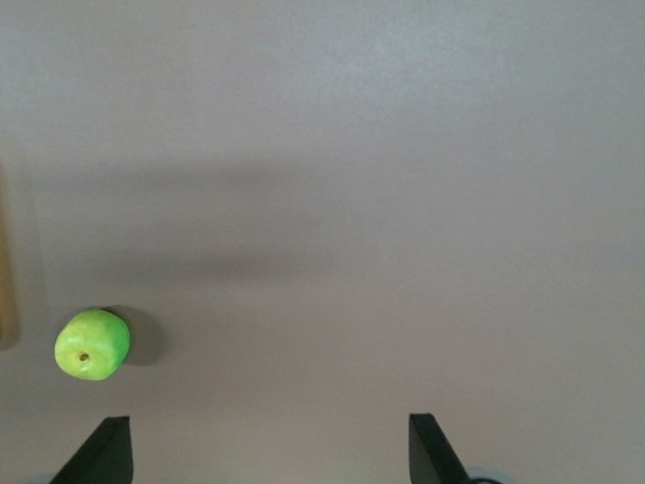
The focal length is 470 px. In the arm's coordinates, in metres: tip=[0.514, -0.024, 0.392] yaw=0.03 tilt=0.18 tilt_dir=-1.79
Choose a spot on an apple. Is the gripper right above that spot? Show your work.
Apple: pixel (92, 346)
Where the gripper would land: (303, 206)
Gap right in the image ≈ -0.236 m
Gap up in the image ≈ -0.146 m
Image right, in the arm's axes = (cos(yaw), sin(yaw)) = (cos(0.03), sin(0.03)) = (1.000, 0.030)
Image up, in the arm's axes = (-sin(yaw), cos(yaw)) = (-0.030, 1.000)
Move = gap right · image right + gap up · image up = -0.236 · (1.000, 0.030) + (-0.146) · (-0.030, 1.000) = (-0.232, -0.153) m
Goal = tip + move = (0.514, -0.024) + (-0.232, -0.153) = (0.282, -0.177) m
Distance to move = √((-0.232)² + (-0.153)²) = 0.278 m
Lined up (within 0.02 m)? 0.278 ≥ 0.02, so no
